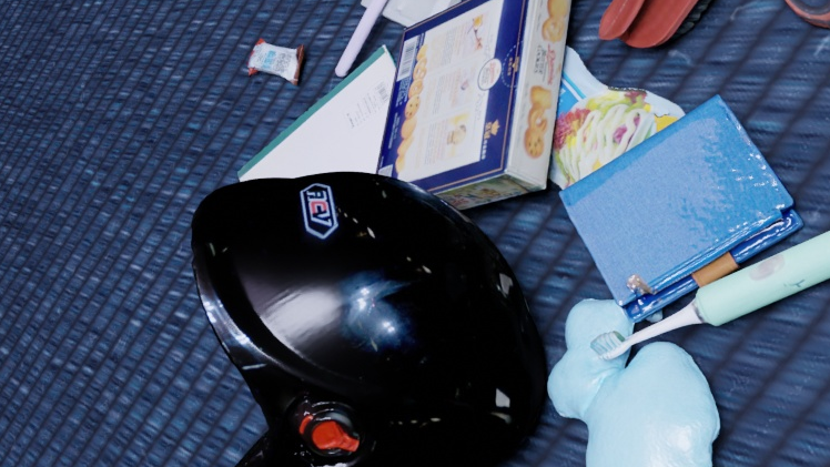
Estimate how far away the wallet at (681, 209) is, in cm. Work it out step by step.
Edge pixels: (594, 263), (764, 157)
Physical size ≈ 13.4 cm
Size in pixels = sqrt((764 - 594)^2 + (263 - 157)^2) = 200 px
Focal length ≈ 1020 px
Depth = focal length * physical size / size in pixels = 1020 * 13.4 / 200 = 68.3 cm
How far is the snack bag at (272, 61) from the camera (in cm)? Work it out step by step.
Edge pixels: (249, 55), (302, 65)
Physical size ≈ 5.8 cm
Size in pixels = sqrt((302 - 249)^2 + (65 - 55)^2) = 54 px
Depth = focal length * physical size / size in pixels = 1020 * 5.8 / 54 = 109.6 cm
